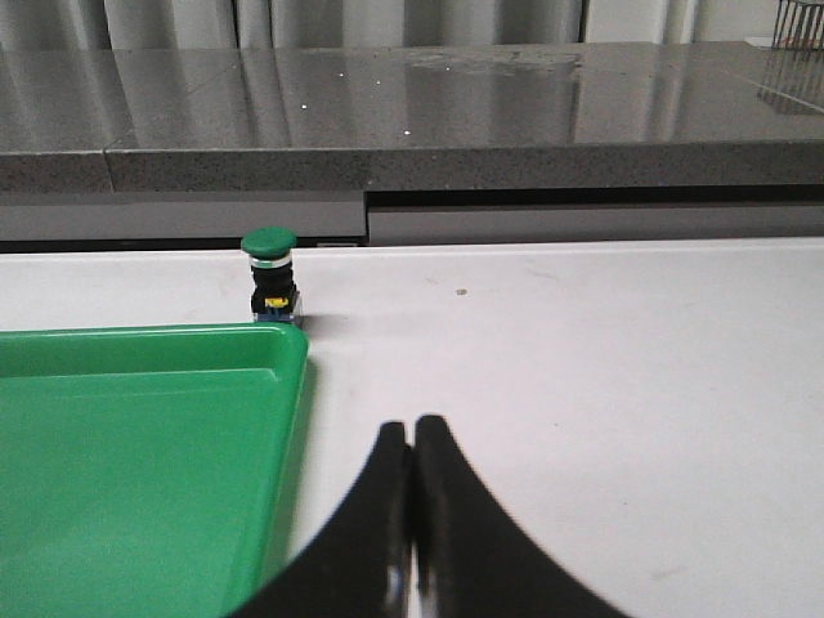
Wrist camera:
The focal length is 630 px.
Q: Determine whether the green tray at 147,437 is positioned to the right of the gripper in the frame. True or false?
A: false
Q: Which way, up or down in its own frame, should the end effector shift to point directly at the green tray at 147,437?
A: down
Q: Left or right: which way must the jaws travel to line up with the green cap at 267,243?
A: left
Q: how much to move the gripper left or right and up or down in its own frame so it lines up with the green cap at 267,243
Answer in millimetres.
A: left by 101, down by 48
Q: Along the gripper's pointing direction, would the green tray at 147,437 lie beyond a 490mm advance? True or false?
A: false
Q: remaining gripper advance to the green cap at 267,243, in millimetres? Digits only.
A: 316
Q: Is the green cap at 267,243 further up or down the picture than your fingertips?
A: up
